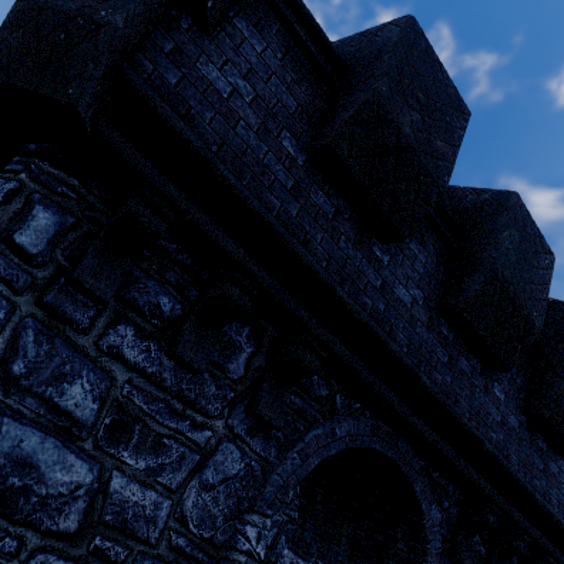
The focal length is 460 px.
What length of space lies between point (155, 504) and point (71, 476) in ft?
2.48

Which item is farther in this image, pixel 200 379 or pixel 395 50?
pixel 395 50

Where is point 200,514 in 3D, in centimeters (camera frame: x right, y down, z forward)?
(-70, 195, 378)

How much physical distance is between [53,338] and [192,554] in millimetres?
2147

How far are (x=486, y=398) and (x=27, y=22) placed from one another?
250 inches

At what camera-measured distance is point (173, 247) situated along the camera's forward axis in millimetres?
3751

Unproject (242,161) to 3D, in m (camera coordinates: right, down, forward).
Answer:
(-0.34, -0.98, 3.70)

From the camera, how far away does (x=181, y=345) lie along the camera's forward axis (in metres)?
3.54

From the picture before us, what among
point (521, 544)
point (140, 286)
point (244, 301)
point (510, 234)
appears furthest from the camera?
point (521, 544)

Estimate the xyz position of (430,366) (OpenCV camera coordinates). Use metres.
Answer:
(1.62, 0.94, 5.42)

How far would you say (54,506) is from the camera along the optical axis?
2975 mm

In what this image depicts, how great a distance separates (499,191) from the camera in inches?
242

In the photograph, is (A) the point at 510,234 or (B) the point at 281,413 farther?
(A) the point at 510,234

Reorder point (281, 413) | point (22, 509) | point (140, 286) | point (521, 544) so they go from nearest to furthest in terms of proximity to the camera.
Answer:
point (22, 509) → point (140, 286) → point (281, 413) → point (521, 544)

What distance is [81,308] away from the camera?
10.4 feet

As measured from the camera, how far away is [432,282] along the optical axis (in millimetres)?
5564

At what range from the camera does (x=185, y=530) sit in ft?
12.1

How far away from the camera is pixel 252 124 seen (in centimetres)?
380

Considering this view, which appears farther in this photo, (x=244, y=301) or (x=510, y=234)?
(x=510, y=234)

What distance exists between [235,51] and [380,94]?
4.42ft

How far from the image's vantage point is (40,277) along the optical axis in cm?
299

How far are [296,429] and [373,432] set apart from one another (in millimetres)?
1120

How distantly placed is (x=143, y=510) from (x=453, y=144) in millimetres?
4537
